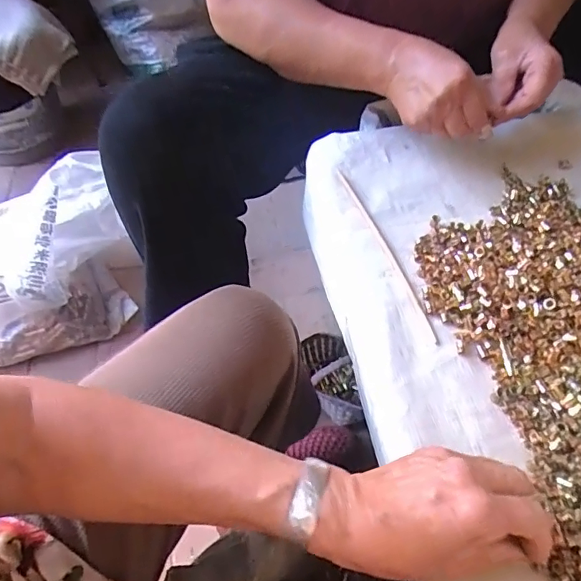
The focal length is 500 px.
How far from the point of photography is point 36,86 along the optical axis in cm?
100.2

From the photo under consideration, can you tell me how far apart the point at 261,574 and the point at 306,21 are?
1.833 ft

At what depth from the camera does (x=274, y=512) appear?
0.945ft

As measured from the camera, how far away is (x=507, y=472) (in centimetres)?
31.5

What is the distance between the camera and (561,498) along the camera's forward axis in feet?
1.17

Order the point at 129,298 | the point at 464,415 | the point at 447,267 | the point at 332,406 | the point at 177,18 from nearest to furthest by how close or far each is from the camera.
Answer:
the point at 464,415 → the point at 447,267 → the point at 332,406 → the point at 129,298 → the point at 177,18

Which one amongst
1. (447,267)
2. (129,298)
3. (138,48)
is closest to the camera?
(447,267)

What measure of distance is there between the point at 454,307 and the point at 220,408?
8.93 inches

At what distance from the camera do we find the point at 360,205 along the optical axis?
1.726ft

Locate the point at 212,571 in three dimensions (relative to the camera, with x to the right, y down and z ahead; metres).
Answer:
(-0.068, 0.243, 0.429)

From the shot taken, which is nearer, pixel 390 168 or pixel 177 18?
pixel 390 168

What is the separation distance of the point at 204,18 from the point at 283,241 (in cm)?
48.9

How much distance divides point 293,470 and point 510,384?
0.21 metres

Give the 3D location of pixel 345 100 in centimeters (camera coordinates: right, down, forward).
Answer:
(6.6, -23.1, 60.4)

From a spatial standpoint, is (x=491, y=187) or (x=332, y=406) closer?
(x=491, y=187)

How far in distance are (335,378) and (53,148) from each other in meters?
0.86

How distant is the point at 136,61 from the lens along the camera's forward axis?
4.176 feet

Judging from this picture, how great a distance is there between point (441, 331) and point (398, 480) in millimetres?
171

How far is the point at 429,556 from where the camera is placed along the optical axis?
11.15 inches

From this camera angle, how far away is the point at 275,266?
1.02 m

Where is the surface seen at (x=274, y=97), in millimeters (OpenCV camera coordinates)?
(-19, -232, 598)

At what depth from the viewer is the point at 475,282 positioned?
0.45 metres

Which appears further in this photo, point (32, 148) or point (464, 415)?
point (32, 148)
